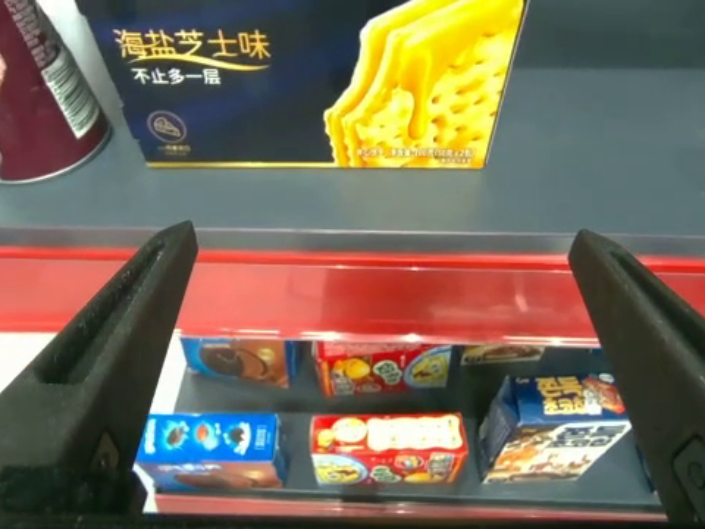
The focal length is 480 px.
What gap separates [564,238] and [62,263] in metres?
0.213

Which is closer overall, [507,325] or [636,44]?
[507,325]

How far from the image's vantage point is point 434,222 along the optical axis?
208 millimetres

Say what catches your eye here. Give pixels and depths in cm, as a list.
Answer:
- cracker box (316, 81): 19.6 cm

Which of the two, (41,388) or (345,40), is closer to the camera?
(41,388)

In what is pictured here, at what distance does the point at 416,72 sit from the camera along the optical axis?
7.58 inches

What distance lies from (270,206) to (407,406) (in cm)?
41.8

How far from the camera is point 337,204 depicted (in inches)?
8.43

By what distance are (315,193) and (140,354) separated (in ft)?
0.451

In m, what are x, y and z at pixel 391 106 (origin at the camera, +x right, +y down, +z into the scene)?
(0.016, -0.066, 0.204)

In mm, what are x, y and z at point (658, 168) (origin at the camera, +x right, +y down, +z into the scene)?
(145, -46, 230)

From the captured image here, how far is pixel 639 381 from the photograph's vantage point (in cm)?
9.7

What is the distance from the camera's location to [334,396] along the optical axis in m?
0.578

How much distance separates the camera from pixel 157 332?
0.102 meters

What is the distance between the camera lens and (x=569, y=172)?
22.8 cm

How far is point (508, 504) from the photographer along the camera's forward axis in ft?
1.669

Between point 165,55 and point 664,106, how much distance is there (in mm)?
252

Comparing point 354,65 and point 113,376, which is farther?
point 354,65
